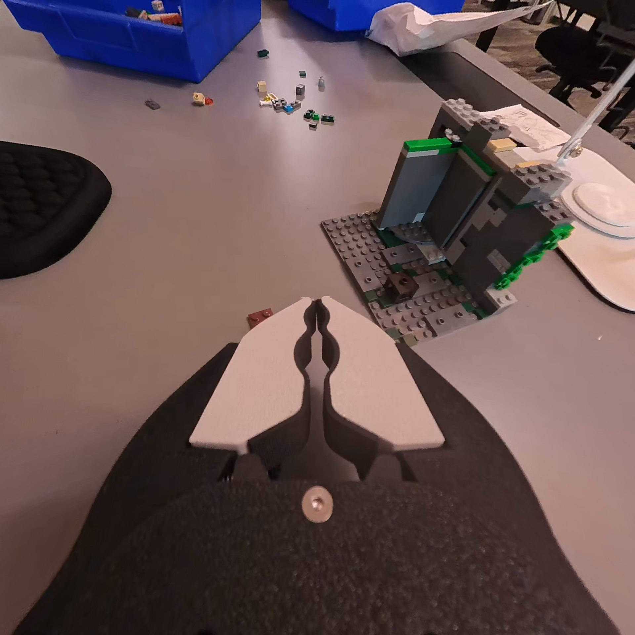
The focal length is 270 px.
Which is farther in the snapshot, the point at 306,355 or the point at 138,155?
the point at 138,155

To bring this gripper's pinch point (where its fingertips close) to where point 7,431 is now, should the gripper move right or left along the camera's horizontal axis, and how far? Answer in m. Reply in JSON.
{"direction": "left", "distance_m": 0.158}

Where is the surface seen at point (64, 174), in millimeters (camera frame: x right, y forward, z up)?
(-195, 206, 111)

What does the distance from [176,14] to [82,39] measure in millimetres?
195

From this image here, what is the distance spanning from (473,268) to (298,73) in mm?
384

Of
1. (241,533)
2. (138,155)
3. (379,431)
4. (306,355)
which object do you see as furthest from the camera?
(138,155)

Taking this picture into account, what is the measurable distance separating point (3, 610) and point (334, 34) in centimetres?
72.6

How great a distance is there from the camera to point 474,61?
46.3cm

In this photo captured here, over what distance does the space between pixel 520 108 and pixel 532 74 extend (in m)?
3.311

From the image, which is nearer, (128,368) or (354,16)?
(128,368)

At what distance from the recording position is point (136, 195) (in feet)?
0.749

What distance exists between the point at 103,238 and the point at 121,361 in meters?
0.107

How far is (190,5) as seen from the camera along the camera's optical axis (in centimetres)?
27.9

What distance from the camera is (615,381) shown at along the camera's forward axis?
18.2 centimetres

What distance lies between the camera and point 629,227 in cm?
25.5

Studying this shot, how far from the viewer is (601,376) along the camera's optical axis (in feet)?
0.601

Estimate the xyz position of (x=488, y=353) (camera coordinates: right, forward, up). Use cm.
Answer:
(11.8, 18.4, -2.5)

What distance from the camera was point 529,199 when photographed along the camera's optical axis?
14.1 centimetres

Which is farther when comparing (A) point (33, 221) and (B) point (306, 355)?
(A) point (33, 221)

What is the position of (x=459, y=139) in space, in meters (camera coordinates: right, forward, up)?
(0.094, 0.176, 0.118)

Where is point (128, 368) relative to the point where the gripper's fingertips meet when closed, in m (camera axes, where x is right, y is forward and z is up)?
(-0.112, 0.013, -0.039)

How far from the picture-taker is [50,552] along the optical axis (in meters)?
0.116

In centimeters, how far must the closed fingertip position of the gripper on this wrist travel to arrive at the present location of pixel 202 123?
28.1

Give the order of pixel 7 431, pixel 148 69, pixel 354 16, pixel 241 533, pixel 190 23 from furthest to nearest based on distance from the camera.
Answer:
pixel 354 16 > pixel 148 69 > pixel 190 23 > pixel 7 431 > pixel 241 533

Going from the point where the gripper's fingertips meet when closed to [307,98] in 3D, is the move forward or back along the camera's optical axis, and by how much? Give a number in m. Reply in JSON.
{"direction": "forward", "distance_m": 0.199}

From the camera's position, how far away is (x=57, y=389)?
5.82 inches

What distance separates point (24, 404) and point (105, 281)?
83 mm
